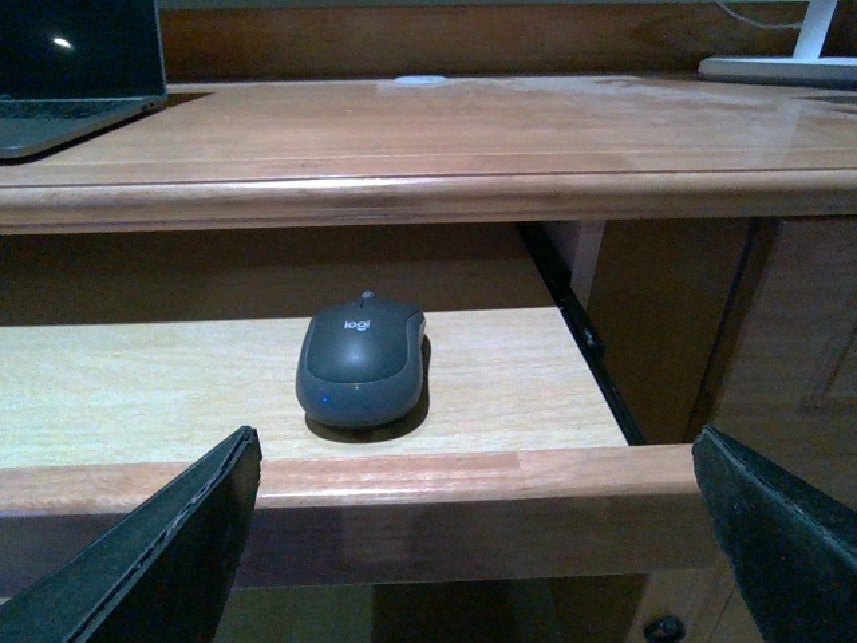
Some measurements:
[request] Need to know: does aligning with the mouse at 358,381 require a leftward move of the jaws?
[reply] yes
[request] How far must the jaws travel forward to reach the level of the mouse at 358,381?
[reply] 106 millimeters
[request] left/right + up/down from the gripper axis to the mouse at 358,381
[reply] left: 38 millimeters, then down: 61 millimeters
